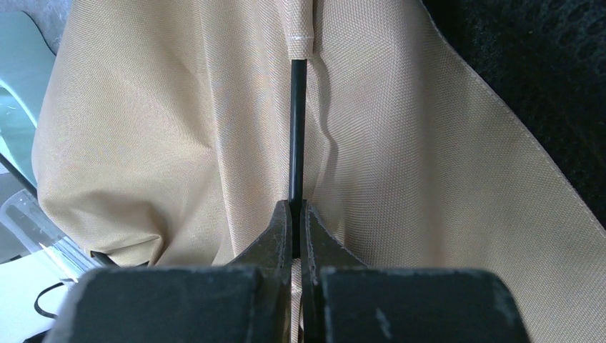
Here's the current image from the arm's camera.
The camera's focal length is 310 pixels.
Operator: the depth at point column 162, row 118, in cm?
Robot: 19.3 centimeters.
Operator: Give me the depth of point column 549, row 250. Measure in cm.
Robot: 12.7 centimeters.
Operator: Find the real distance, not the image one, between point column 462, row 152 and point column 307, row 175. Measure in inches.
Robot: 2.7 inches.
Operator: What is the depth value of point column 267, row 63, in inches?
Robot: 5.8 inches.
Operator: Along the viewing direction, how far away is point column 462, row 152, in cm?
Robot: 13.0 centimeters.
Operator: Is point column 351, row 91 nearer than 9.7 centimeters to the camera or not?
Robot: No.
